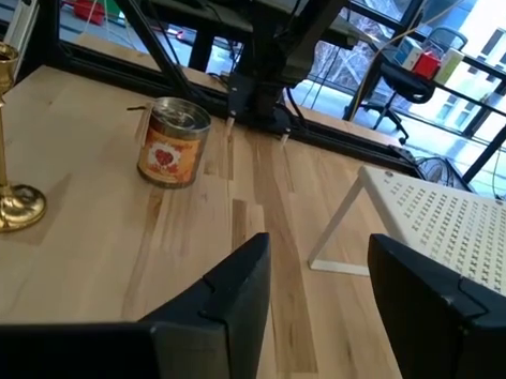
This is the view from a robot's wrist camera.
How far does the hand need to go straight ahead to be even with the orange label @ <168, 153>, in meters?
Approximately 0.304 meters.

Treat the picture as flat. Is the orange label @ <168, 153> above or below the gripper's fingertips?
Above.

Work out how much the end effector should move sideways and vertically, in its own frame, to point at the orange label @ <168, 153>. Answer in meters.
Left 0.159 meters, down 0.053 meters.

